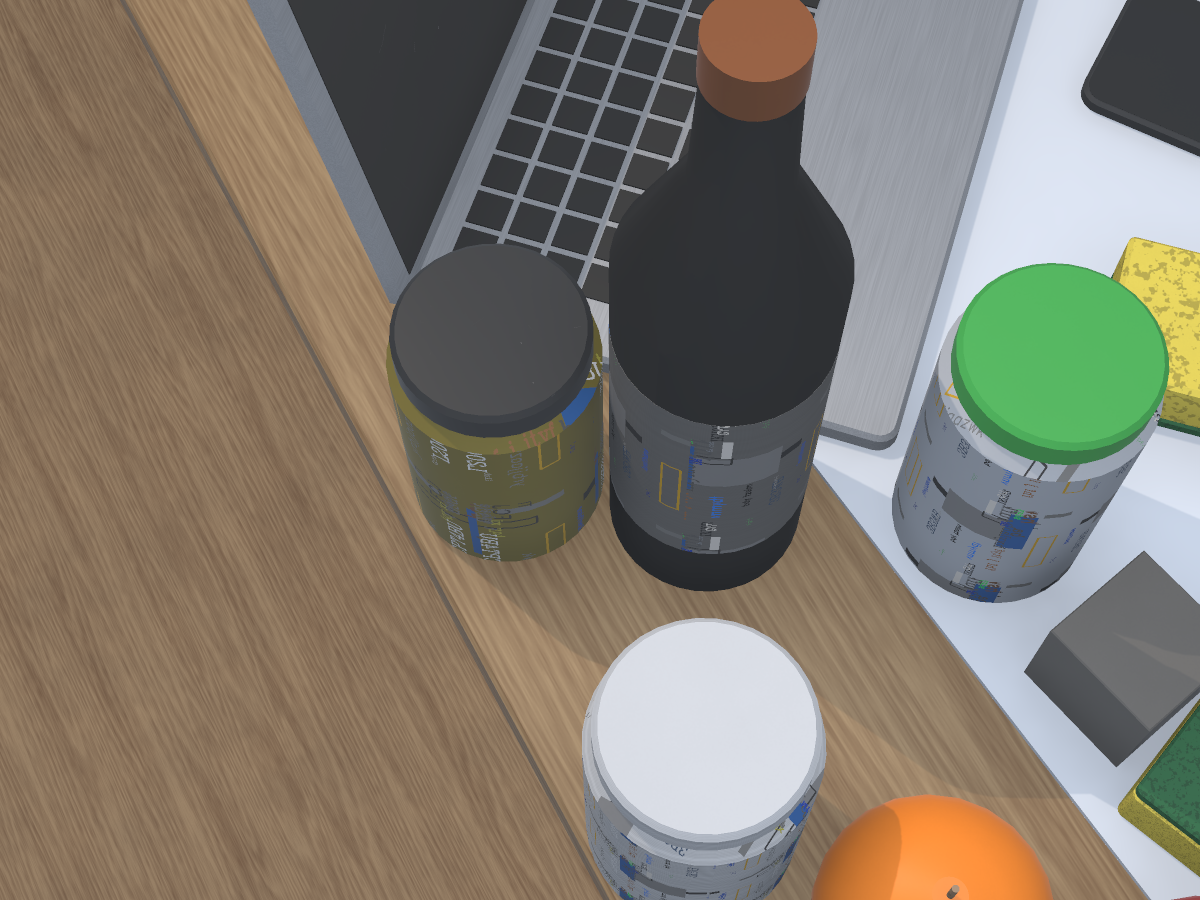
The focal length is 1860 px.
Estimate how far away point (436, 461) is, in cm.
65.5
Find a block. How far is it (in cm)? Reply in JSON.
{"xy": [1123, 658], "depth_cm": 66.1}
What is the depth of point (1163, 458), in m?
0.747
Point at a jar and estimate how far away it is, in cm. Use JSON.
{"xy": [499, 400], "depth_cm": 62.1}
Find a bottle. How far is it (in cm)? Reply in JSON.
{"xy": [726, 316], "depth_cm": 54.4}
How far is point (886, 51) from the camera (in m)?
0.816
